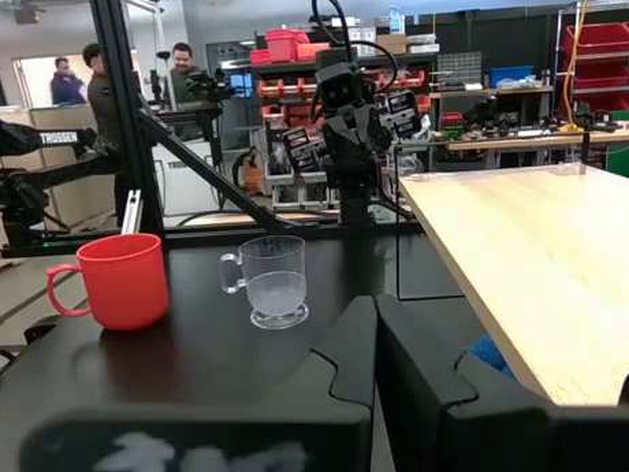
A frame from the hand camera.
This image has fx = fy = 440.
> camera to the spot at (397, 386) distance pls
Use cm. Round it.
8 cm.
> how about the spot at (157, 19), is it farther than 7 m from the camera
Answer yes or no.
No.
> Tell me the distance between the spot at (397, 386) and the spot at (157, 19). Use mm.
4662 mm.
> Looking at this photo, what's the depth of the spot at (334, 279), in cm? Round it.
61 cm.
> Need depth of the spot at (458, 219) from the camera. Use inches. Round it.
13 in.
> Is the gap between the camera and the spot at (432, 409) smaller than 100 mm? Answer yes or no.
Yes.
